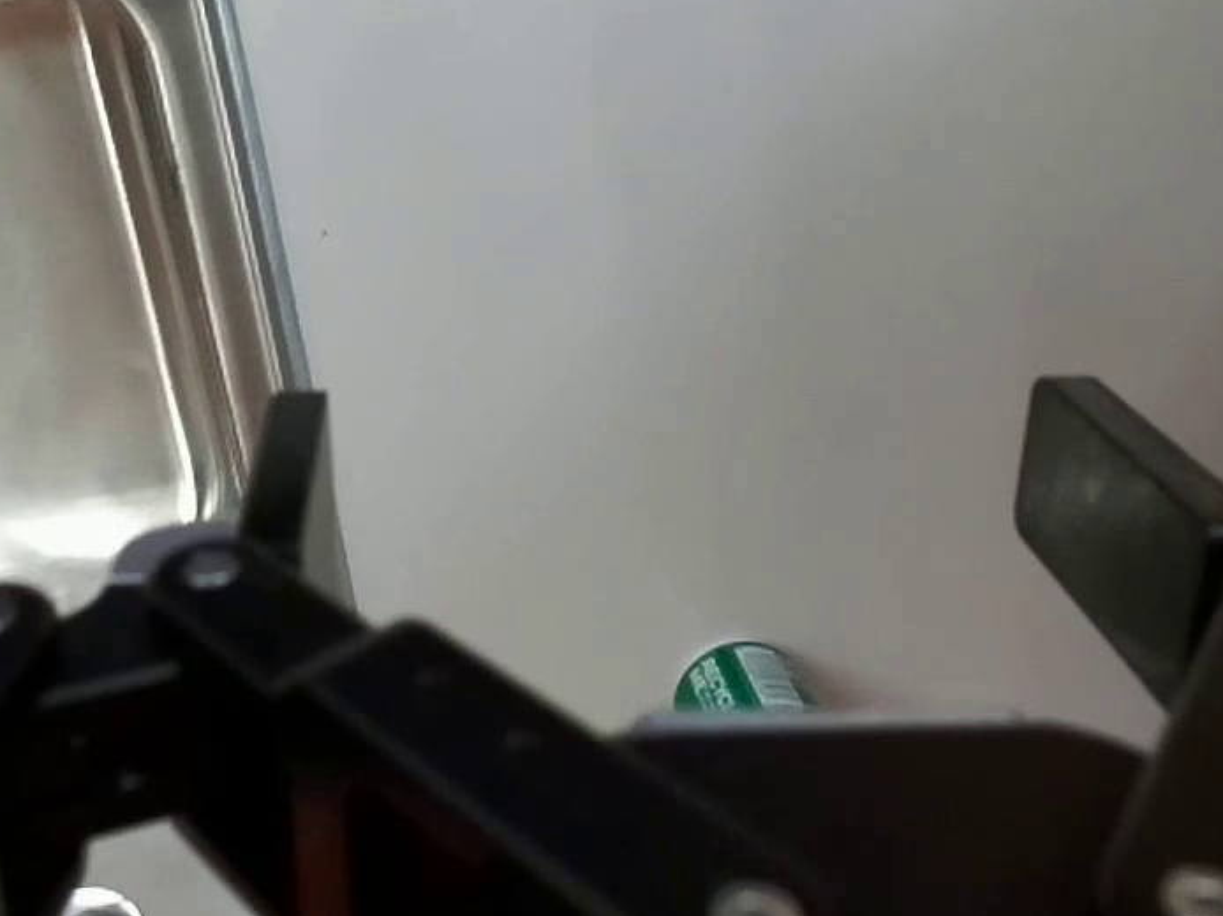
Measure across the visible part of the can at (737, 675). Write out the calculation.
True size: about 4.8 cm
Edges: (682, 677), (798, 674)
Size in the image = sqrt((798 - 682)^2 + (677 - 674)^2) = 116 px
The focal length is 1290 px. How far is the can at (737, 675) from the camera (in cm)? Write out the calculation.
Depth = focal length * true size / size in the image = 1290 * 4.8 / 116 = 53.4 cm
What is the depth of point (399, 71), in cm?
46.7
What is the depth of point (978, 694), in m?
0.579
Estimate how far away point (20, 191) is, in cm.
56.2
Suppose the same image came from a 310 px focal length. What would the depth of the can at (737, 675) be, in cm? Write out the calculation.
Depth = focal length * true size / size in the image = 310 * 4.8 / 116 = 12.8 cm
